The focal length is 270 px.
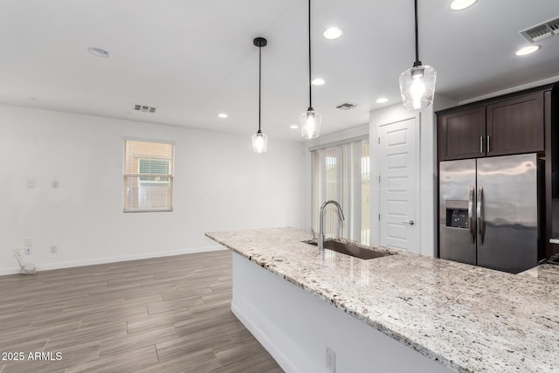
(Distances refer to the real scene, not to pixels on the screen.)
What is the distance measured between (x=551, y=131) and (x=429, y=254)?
5.95 feet

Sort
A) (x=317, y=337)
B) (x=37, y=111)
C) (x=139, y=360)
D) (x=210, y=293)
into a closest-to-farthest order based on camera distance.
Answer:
(x=317, y=337), (x=139, y=360), (x=210, y=293), (x=37, y=111)

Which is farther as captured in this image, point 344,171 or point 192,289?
point 344,171

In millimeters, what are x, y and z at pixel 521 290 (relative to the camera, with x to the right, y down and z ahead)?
(1055, 452, 1183)

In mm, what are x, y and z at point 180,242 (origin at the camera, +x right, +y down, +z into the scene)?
(-2028, 1144, 5559)

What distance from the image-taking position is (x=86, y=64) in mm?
2789

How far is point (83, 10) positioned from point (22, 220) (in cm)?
394

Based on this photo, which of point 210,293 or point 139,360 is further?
point 210,293

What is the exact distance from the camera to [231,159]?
6.15m

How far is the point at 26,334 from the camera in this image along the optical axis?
2492mm

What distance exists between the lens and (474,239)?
122 inches

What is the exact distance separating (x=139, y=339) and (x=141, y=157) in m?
3.68

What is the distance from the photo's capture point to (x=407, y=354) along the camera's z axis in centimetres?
116

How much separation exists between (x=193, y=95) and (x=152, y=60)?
3.33ft

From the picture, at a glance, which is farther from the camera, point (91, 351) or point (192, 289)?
point (192, 289)

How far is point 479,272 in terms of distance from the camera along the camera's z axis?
4.74 feet

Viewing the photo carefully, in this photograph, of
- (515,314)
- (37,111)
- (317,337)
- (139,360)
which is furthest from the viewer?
(37,111)

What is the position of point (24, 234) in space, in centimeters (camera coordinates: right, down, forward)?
(-402, 76, 429)

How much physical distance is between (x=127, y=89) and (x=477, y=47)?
12.8ft

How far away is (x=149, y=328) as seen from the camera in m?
2.60

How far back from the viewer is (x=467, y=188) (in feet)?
10.5

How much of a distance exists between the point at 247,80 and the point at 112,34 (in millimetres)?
1391

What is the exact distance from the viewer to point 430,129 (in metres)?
3.56
